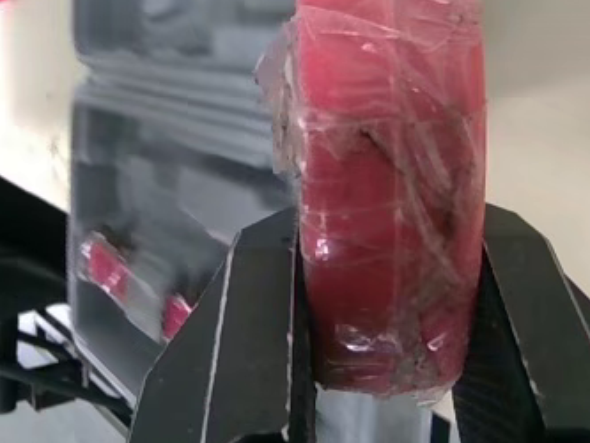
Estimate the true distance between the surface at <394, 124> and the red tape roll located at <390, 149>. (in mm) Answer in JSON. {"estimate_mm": 2}
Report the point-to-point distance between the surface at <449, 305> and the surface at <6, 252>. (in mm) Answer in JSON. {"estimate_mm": 922}
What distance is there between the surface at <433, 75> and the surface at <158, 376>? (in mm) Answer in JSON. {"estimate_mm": 37}
